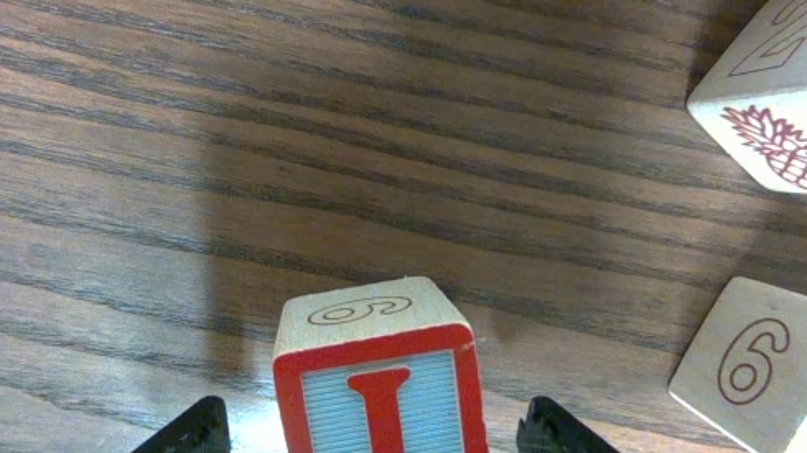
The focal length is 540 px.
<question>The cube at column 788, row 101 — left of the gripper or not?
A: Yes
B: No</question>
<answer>B</answer>
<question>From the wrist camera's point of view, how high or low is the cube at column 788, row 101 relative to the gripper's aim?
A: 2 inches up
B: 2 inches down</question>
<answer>A</answer>
